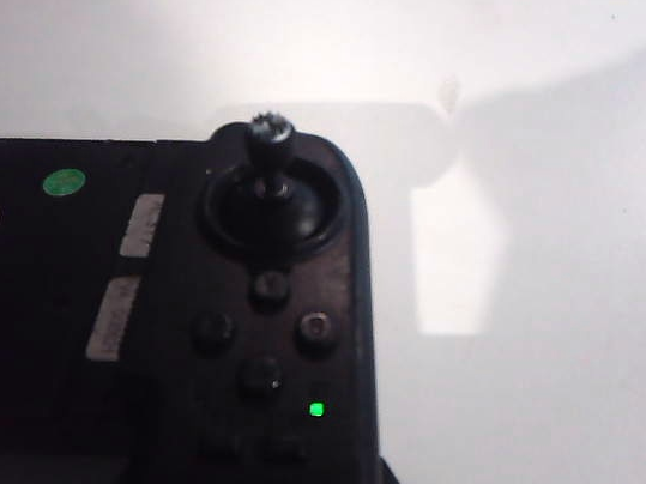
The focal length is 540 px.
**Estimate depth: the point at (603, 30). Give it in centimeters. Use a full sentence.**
The point at (603, 30) lies at roughly 21.4 cm from the camera.

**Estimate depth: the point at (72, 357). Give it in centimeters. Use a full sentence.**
The point at (72, 357) lies at roughly 9.9 cm from the camera.

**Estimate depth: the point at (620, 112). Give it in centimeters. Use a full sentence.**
The point at (620, 112) lies at roughly 19.0 cm from the camera.

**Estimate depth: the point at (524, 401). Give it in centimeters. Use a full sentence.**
The point at (524, 401) lies at roughly 13.4 cm from the camera.

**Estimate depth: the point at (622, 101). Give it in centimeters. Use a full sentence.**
The point at (622, 101) lies at roughly 19.3 cm from the camera.

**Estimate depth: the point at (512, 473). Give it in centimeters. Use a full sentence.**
The point at (512, 473) lies at roughly 12.5 cm from the camera.

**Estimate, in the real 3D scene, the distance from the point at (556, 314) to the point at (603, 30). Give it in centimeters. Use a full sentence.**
The direct distance between the point at (556, 314) and the point at (603, 30) works out to 12.9 cm.

